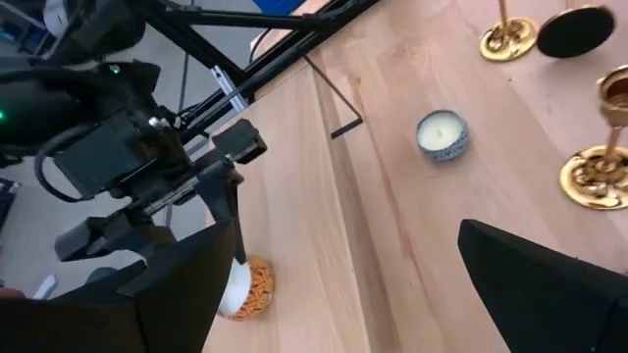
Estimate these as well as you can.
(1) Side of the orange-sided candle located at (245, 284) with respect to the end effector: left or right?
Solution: left
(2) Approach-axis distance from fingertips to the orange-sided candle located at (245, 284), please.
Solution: about 0.139m
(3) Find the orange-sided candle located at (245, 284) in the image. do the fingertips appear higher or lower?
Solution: higher
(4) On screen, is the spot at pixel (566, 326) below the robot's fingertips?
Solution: yes
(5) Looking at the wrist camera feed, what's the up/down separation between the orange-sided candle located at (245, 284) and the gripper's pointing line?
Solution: 0.135m down
